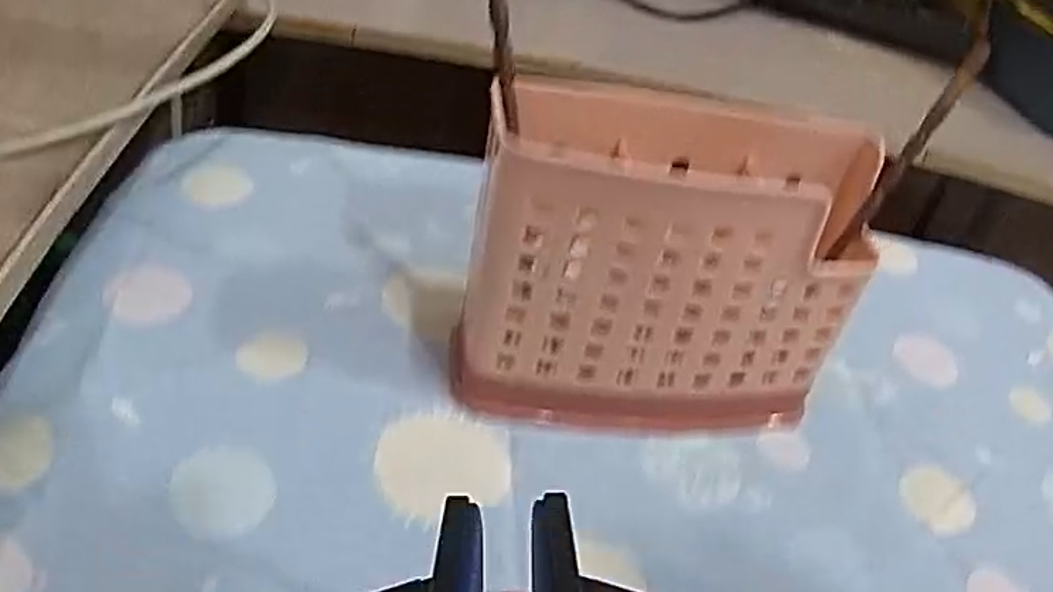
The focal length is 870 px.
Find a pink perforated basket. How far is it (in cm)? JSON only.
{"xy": [656, 278], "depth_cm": 36.7}
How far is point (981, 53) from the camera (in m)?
0.377
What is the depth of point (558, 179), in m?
0.333
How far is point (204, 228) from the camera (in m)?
0.478
